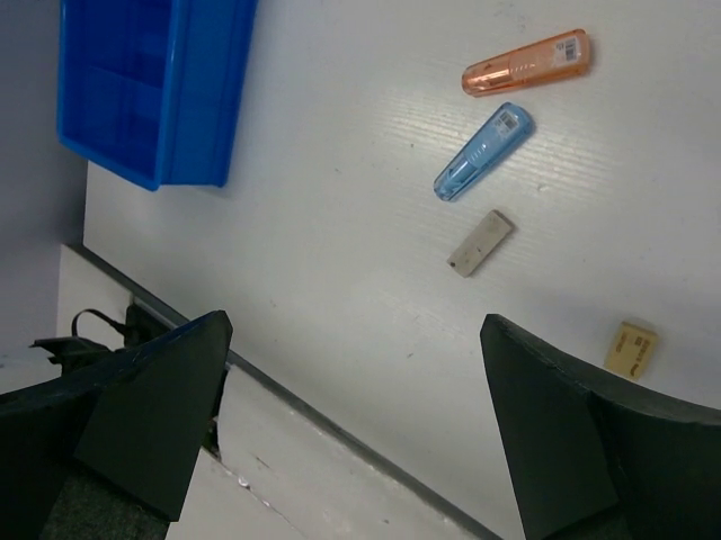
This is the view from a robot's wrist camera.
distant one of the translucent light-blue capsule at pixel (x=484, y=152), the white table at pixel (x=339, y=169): The white table
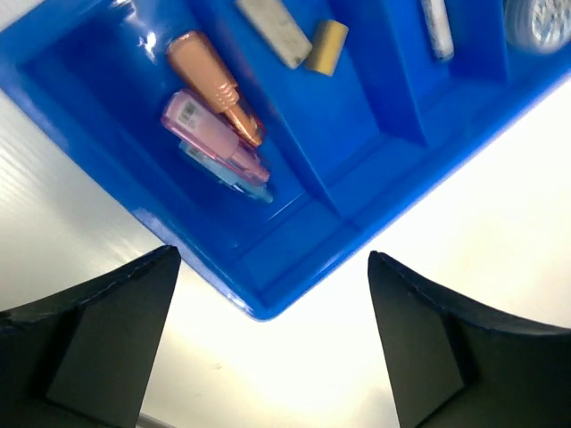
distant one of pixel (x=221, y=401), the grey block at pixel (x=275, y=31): Pixel (x=221, y=401)
